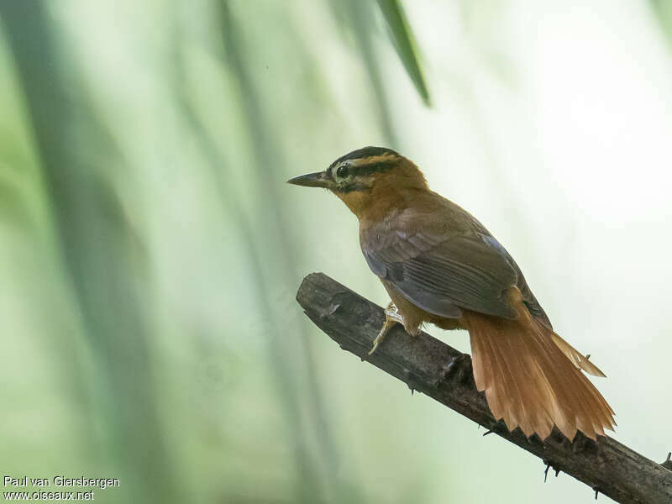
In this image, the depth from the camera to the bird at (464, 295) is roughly 33.2 centimetres.
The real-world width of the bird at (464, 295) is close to 5.6 centimetres.
